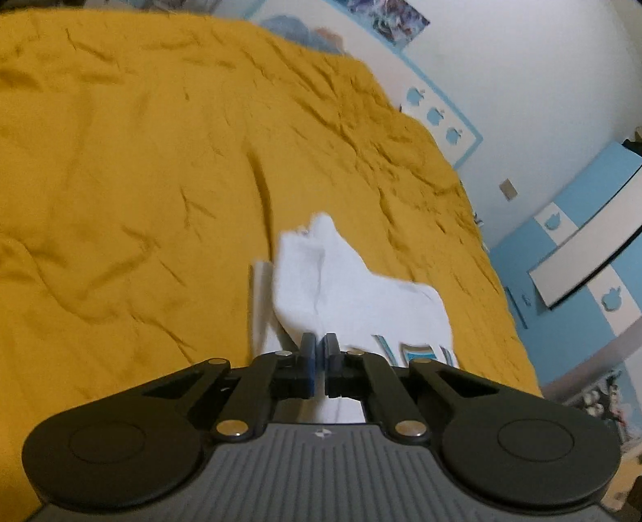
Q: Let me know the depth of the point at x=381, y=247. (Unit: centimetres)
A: Approximately 45.3 centimetres.
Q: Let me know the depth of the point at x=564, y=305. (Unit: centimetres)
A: Approximately 136.2 centimetres.
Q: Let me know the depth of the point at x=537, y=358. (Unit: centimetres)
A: Approximately 138.2 centimetres.
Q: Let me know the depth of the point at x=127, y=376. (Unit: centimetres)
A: Approximately 12.2 centimetres.
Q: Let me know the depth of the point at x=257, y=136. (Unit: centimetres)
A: Approximately 41.0 centimetres.
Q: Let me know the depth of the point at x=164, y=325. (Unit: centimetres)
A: Approximately 15.9 centimetres.
